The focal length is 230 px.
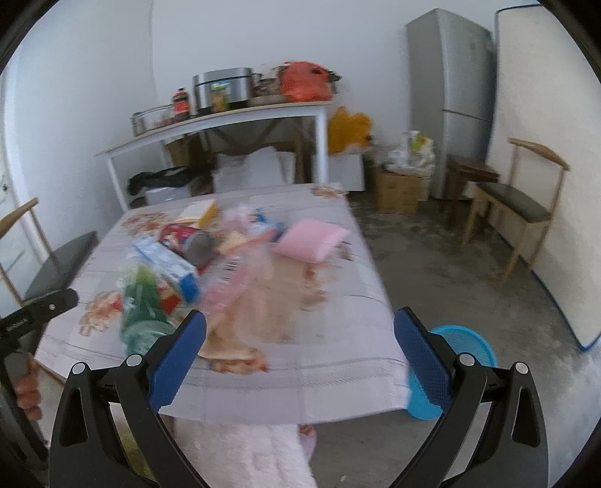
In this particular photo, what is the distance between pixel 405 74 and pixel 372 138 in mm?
758

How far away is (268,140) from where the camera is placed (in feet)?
5.89

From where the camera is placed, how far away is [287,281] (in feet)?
1.06

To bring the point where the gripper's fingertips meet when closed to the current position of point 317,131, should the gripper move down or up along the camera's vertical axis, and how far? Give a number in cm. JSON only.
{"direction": "up", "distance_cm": 47.4}

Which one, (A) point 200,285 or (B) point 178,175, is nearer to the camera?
(A) point 200,285

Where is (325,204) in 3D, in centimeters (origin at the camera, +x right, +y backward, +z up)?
(6.5, -52.7, 10.0)

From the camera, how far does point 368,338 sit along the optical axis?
236 mm

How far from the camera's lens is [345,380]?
19.5 centimetres

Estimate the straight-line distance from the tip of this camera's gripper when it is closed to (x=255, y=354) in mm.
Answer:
135

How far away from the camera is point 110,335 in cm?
23.5

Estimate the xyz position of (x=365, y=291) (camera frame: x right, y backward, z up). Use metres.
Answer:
(0.093, -0.306, -0.059)

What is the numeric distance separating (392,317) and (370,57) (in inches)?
83.85

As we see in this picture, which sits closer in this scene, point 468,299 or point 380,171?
point 468,299

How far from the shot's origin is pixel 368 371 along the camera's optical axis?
202 mm

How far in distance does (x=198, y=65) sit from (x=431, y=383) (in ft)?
7.91

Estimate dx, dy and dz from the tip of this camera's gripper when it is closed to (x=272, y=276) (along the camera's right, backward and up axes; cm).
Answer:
(-3.7, -20.4, -0.6)

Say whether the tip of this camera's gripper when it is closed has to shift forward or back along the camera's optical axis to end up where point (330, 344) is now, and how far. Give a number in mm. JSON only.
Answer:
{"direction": "forward", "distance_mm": 104}

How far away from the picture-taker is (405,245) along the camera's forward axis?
1154mm

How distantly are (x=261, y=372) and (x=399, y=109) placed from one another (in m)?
2.22

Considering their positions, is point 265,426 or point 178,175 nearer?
point 265,426

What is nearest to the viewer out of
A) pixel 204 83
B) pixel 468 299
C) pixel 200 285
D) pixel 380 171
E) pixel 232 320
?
pixel 232 320

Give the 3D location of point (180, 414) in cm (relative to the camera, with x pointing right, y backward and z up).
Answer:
(-11.6, -16.3, -16.6)

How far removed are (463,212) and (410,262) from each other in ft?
2.92

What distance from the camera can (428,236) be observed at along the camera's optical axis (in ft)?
3.97

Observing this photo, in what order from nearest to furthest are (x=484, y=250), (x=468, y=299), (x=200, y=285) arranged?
(x=200, y=285) < (x=468, y=299) < (x=484, y=250)

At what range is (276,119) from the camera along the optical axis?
4.953 ft

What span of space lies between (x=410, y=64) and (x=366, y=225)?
159.9cm
